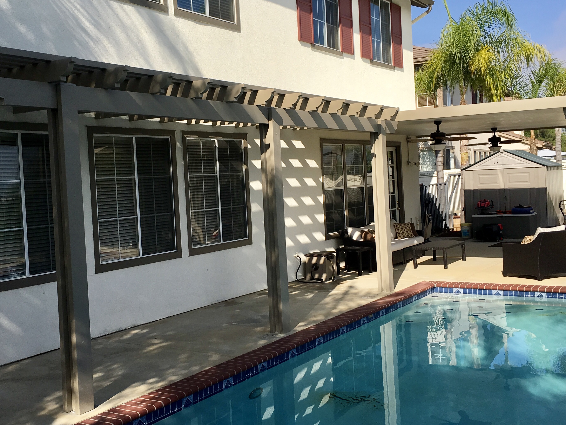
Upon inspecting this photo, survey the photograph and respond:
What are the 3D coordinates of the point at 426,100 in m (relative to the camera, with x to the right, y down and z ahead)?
(5.61, -4.39, 25.38)

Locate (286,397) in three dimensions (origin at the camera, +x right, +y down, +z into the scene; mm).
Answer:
(33, 1840, 6498)

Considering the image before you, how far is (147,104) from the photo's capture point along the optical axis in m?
6.06

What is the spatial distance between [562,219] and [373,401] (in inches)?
608

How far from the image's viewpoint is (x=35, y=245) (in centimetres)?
724

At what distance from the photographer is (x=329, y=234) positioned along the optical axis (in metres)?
12.9

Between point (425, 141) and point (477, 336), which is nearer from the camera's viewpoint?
point (477, 336)

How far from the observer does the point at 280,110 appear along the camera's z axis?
799cm

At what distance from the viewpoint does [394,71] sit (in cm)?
1469

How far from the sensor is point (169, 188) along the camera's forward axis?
9.15 m

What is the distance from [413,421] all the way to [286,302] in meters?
2.50

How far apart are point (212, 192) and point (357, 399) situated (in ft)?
14.9

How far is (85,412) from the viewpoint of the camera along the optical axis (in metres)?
5.44

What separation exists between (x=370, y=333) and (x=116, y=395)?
3908 mm

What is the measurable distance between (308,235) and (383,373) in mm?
5203

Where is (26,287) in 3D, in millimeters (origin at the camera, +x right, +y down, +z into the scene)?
(-2859, 830, 7058)

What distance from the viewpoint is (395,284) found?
443 inches

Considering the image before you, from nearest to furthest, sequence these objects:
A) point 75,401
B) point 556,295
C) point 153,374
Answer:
1. point 75,401
2. point 153,374
3. point 556,295

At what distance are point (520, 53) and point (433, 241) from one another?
8.43 metres

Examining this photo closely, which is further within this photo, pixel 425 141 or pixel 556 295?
pixel 425 141

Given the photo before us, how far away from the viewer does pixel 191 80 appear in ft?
20.4

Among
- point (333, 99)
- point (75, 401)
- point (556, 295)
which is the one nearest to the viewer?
point (75, 401)
